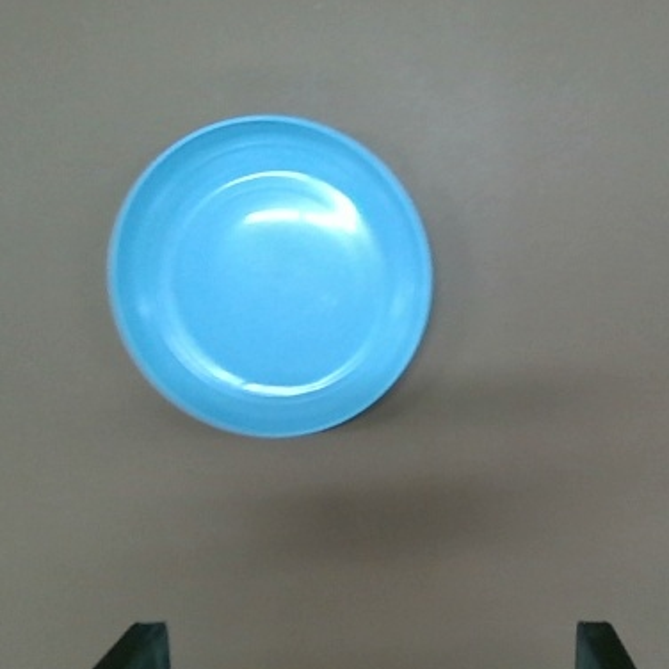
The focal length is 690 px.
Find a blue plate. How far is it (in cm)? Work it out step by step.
Pixel: (273, 265)
Edges: (109, 276), (431, 276)
Size in pixels = 431 - 109 = 322 px
True size ≈ 19.8 cm
Depth = focal length · true size / size in pixels = 690 · 19.8 / 322 = 42.4 cm
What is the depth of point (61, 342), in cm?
45.0
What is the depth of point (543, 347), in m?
0.464
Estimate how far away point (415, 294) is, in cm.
44.0
